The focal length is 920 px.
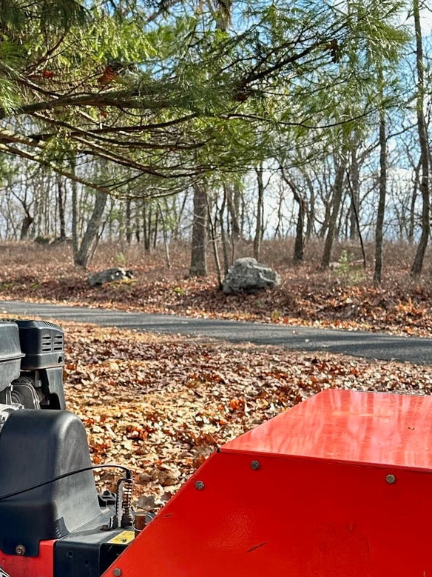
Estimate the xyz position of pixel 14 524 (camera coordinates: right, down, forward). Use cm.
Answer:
(-61, 71, 269)

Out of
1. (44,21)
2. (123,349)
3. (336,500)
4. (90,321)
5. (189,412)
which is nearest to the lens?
(336,500)

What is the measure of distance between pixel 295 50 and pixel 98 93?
143 centimetres

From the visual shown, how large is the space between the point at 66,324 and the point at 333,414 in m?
13.8

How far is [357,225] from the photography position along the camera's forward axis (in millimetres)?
36988

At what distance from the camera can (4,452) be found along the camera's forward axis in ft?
8.94

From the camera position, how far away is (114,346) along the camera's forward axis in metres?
12.4

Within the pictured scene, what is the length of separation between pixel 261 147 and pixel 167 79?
3.48 feet

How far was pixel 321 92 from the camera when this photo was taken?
691 cm

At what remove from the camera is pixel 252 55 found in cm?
657

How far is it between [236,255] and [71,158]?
110 feet

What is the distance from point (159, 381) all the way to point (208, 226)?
2008cm

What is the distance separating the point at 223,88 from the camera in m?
6.58

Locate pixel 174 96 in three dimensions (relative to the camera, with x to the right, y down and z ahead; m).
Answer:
(-0.30, -1.33, 6.57)

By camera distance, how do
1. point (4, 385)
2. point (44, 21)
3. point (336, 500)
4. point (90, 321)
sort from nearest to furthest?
point (336, 500)
point (4, 385)
point (44, 21)
point (90, 321)

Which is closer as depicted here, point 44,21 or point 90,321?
point 44,21

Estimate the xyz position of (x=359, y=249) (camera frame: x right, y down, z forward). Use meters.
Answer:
(6.08, -1.61, 40.02)

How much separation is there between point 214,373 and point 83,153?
3.14 meters

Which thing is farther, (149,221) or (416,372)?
(149,221)

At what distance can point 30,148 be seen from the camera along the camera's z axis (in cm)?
779

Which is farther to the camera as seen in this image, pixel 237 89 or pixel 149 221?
pixel 149 221

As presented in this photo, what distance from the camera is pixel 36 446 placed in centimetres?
270

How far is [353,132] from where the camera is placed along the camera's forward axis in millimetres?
7333
